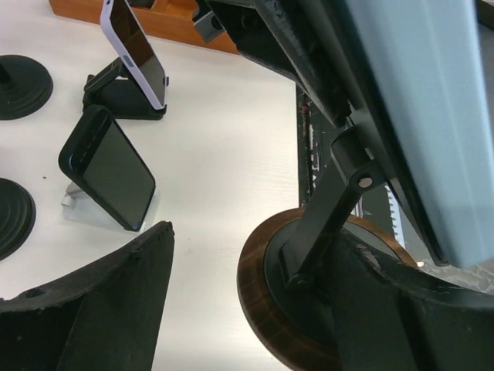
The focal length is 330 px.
- To end up at the round wooden-based stand @ <289, 320>, should the black phone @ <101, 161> be nudged left or right?
- Right.
- Assuming the black phone stays put, should the round wooden-based stand @ <289, 320> be carried down or up in the picture to reach it?
- Up.
- When the round wooden-based stand @ <289, 320> is moved over to the black phone, does it end up farther from the camera or closer to it?
- Farther.
